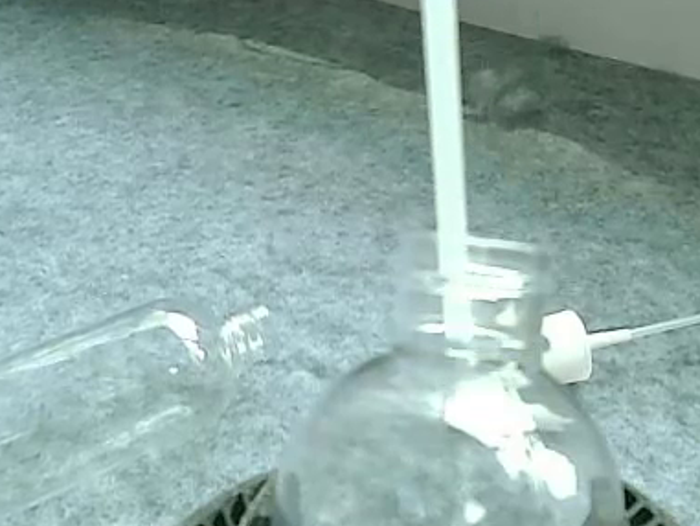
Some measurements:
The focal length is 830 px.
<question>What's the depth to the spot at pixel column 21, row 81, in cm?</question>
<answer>46.0</answer>
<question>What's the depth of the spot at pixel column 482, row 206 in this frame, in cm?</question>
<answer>35.0</answer>
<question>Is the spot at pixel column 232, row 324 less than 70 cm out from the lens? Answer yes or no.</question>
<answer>yes</answer>
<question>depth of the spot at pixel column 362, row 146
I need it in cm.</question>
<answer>39.3</answer>
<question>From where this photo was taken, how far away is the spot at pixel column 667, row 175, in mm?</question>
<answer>363</answer>
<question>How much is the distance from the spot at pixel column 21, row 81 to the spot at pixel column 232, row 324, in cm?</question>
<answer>24.3</answer>
